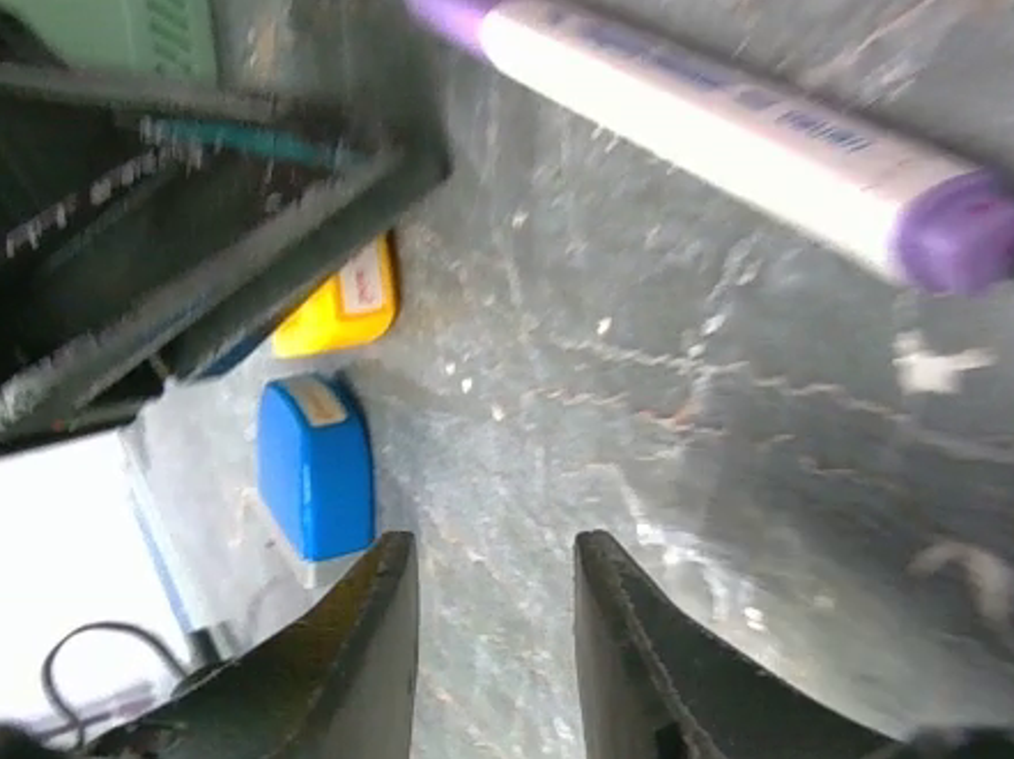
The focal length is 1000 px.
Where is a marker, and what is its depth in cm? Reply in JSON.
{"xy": [920, 212], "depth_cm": 9.8}
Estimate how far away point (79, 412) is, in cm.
18.7
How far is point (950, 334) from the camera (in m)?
0.111
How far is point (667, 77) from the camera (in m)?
0.133
